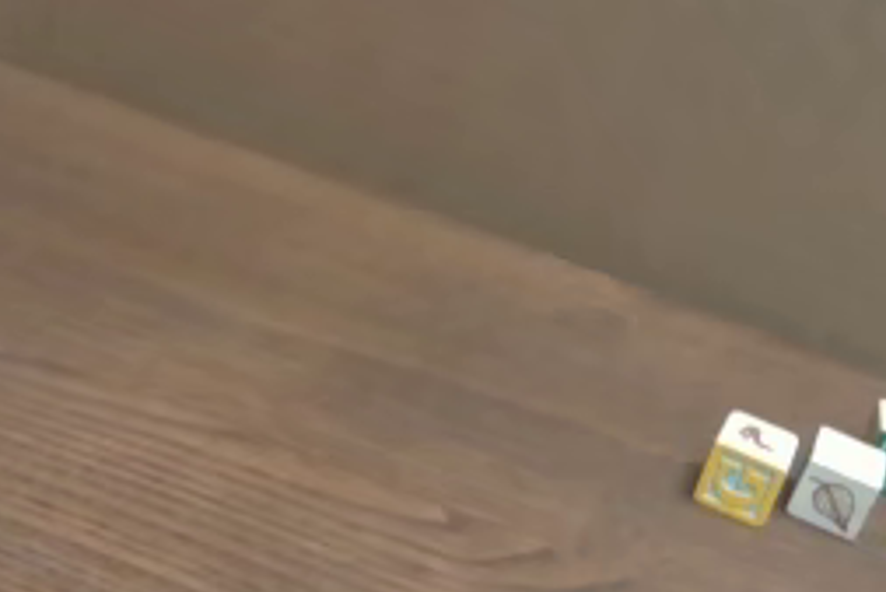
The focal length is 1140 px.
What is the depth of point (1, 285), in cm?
45.3
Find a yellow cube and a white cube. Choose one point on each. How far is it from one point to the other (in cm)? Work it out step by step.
Yellow cube: at (751, 460), depth ~ 44.8 cm
White cube: at (838, 485), depth ~ 45.9 cm
Offset across the image ~ 3.9 cm
Depth offset = 45.9 - 44.8 = 1.1 cm
Distance = sqrt(offset across the image**2 + depth offset**2) = sqrt(3.9**2 + 1.1**2) = 4.1 cm
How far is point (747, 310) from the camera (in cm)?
64.6
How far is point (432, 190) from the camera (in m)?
0.67
